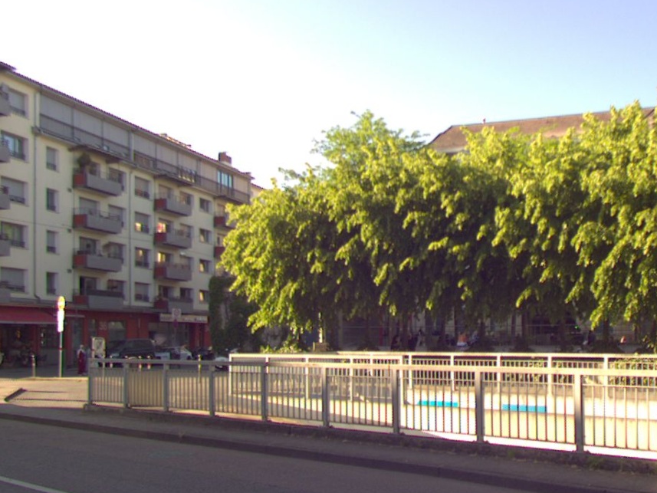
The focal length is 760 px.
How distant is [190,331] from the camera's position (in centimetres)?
7085

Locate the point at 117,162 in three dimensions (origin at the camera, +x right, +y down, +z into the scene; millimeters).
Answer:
(-15697, -6048, 59620)

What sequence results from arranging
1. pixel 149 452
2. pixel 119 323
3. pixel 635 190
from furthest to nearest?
1. pixel 119 323
2. pixel 635 190
3. pixel 149 452

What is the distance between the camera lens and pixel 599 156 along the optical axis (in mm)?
21480

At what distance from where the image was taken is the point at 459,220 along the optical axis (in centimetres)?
2247

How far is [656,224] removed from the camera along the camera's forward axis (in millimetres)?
18367

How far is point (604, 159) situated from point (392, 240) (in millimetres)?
6656

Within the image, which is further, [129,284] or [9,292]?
[129,284]

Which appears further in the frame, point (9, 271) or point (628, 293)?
point (9, 271)

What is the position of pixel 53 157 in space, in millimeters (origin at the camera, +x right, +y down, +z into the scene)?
(-18995, -5874, 55526)

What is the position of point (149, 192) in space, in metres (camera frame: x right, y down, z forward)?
(-14.77, -4.20, 65.75)

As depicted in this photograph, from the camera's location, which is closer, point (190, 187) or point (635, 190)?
point (635, 190)

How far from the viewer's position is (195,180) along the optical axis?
72.4 metres

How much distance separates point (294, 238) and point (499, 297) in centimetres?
720

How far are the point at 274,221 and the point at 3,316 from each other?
97.4 feet

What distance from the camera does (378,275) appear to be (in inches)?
908

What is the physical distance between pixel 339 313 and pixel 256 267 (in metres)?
3.23

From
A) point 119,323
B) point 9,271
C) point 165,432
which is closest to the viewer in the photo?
point 165,432

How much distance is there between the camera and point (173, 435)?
12219 mm

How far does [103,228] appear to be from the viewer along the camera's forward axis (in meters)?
57.5

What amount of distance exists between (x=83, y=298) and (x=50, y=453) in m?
48.8

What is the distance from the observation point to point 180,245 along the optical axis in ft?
220

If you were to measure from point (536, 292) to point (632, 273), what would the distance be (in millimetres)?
2876
